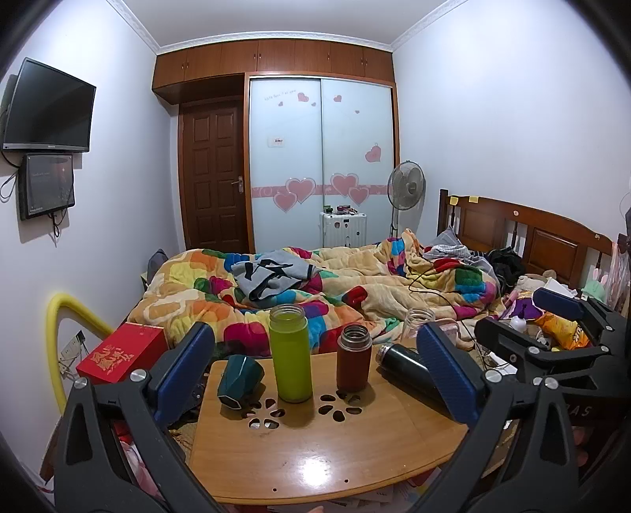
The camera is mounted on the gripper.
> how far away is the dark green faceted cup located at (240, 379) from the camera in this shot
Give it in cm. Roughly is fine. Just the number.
36
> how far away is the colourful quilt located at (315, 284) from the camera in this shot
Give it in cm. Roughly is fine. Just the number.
98
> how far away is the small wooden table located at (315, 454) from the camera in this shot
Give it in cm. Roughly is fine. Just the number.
27
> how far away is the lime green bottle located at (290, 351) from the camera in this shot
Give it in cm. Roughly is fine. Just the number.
35
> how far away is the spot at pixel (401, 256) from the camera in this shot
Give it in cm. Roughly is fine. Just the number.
114
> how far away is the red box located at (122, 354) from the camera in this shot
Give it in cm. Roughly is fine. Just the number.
42
